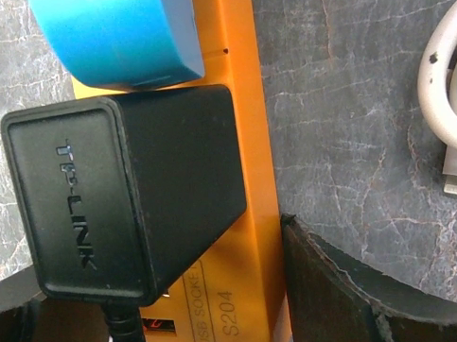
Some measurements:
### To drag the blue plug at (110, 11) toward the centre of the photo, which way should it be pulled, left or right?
right

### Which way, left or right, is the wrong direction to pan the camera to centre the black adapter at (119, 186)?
right

